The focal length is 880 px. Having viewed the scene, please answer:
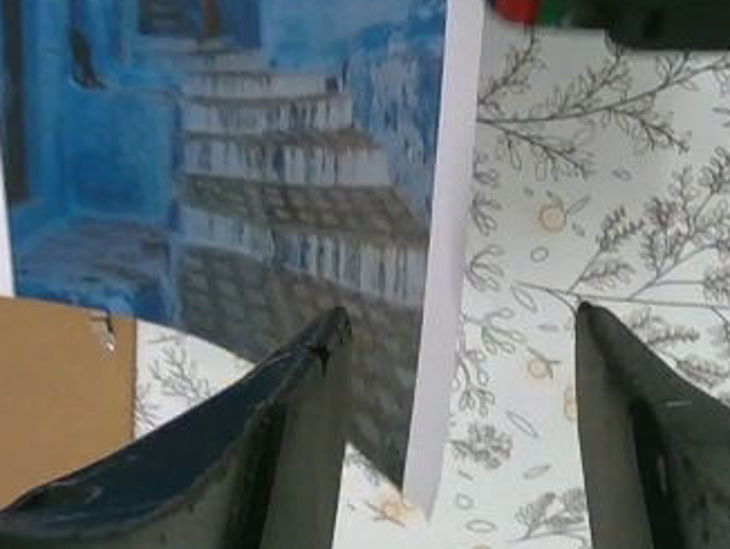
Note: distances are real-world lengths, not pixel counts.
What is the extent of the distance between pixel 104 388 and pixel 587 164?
232mm

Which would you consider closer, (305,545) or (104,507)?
(104,507)

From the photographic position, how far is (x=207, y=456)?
90 millimetres

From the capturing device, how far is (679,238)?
275mm

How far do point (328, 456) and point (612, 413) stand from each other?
0.042m

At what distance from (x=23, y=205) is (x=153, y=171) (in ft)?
0.235

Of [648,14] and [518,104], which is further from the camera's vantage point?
[518,104]

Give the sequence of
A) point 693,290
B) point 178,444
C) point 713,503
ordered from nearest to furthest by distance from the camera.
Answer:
1. point 713,503
2. point 178,444
3. point 693,290

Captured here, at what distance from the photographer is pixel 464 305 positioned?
314 mm

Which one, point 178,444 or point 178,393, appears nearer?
point 178,444

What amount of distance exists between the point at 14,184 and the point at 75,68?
0.062m

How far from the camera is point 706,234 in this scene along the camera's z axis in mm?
271

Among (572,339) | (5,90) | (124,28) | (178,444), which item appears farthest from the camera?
(5,90)

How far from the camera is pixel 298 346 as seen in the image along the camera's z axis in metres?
0.130

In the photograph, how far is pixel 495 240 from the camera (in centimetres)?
30.2

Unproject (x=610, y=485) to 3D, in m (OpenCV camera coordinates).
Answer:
(0.031, 0.026, 0.109)

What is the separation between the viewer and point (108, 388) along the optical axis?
0.394 m

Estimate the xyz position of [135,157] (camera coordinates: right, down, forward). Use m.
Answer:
(-0.088, -0.046, 0.351)

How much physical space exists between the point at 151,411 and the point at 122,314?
0.044 m

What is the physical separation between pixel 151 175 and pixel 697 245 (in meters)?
0.206

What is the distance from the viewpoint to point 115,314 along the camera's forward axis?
0.381m

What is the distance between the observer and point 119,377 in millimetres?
390

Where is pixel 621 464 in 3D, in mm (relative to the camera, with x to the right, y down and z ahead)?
(30, 22, 101)
